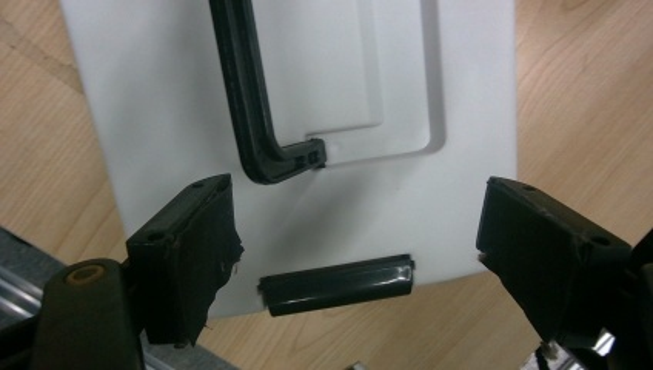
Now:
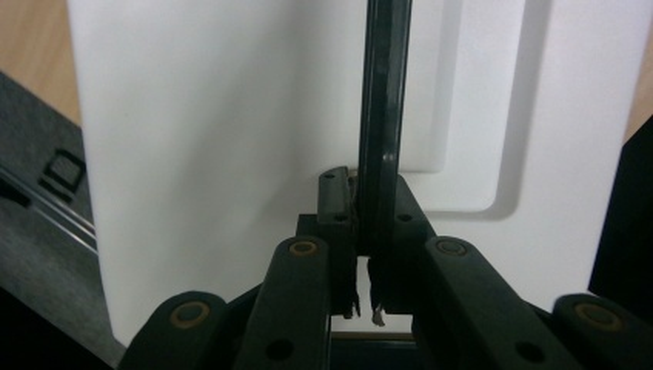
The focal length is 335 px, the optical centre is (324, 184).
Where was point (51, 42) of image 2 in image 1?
out of view
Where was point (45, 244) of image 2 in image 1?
out of view
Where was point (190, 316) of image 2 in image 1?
on the gripper
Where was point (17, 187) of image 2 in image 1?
out of view
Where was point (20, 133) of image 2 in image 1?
out of view
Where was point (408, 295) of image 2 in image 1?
on the gripper
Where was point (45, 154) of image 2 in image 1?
out of view
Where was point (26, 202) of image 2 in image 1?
out of view
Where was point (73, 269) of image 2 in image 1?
out of view
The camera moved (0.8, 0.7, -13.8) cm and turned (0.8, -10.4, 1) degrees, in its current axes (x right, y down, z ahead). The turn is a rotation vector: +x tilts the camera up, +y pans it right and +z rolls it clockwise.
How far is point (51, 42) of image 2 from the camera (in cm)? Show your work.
In image 1: out of view, so can't triangulate
Depth by eye ~ 31.0 cm
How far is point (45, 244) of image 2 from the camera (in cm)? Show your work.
In image 1: out of view, so can't triangulate
Depth by eye ~ 116.9 cm
